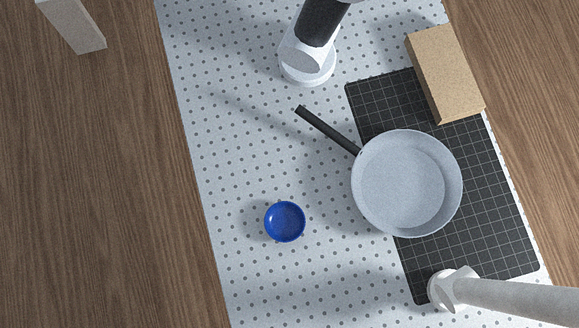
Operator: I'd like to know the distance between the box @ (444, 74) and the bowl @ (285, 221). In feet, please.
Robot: 1.6 feet
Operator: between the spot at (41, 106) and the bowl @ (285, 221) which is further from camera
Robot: The spot at (41, 106)
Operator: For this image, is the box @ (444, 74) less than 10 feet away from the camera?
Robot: Yes
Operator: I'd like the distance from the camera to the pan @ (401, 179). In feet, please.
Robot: 4.0 feet
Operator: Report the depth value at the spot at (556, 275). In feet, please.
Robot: 6.5 feet
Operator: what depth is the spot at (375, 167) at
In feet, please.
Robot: 4.0 feet
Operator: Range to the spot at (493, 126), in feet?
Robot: 7.0 feet
